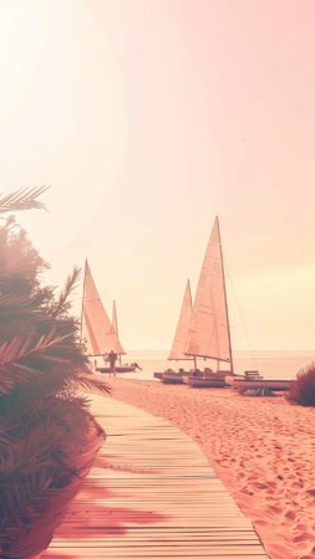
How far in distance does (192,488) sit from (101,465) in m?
2.01

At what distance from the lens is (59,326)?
8.17m

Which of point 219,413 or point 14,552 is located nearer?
point 14,552

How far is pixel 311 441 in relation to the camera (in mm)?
12048

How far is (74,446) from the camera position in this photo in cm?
1008

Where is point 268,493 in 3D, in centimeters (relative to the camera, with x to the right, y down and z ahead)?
(162, 314, 715)

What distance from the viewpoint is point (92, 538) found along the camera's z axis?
4.57 metres

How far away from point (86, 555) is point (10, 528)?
5.50ft

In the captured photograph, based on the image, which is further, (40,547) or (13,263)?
(13,263)

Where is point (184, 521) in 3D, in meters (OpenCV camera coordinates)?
(0.28, 2.53, 5.13)

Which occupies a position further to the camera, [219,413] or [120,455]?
[219,413]

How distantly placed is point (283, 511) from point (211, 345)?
96.9 ft

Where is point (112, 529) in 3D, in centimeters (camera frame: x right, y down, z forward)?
(-44, 246, 484)

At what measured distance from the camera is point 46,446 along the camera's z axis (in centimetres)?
474

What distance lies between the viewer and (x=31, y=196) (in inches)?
146

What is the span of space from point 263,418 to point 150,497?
11218 mm

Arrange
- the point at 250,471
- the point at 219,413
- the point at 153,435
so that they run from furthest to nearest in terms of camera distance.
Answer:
1. the point at 219,413
2. the point at 153,435
3. the point at 250,471

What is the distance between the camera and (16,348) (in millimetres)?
3367

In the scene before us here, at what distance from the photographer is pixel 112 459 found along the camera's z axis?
8.43 metres

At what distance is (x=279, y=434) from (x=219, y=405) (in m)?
8.00

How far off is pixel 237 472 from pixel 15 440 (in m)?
4.17

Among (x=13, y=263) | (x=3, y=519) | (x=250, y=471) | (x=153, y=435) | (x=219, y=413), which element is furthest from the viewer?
(x=219, y=413)

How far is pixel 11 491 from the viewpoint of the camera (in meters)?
4.43
